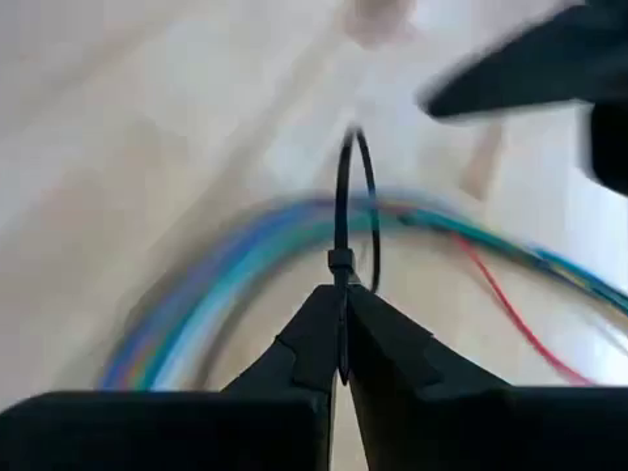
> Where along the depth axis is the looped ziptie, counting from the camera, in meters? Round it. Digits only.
0.21
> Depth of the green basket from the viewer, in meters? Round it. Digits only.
no green basket in this image
